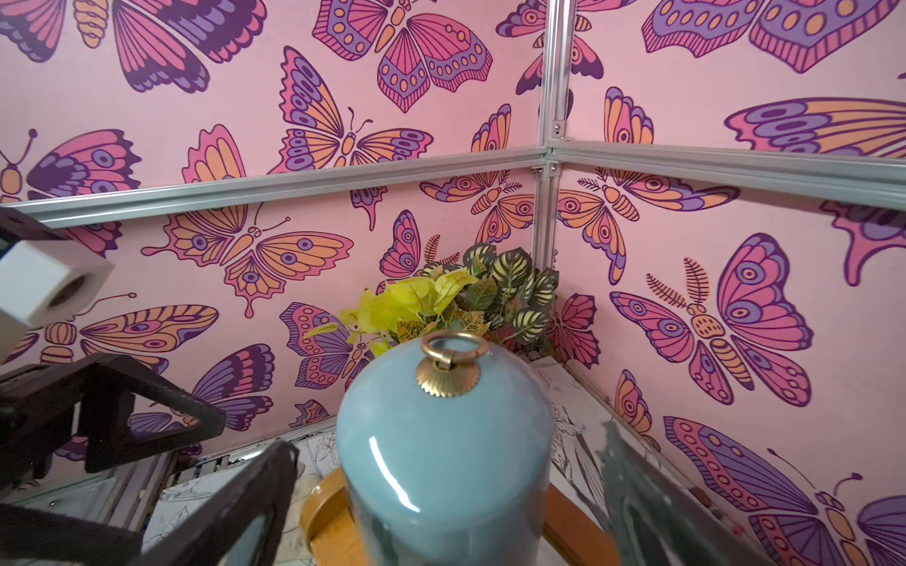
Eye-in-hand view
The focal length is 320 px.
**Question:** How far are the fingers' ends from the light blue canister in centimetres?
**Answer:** 0.8 cm

